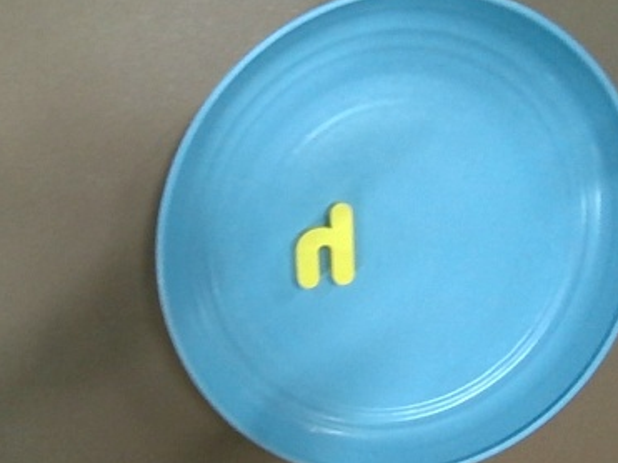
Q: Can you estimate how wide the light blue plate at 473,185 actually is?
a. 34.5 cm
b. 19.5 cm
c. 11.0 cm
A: b
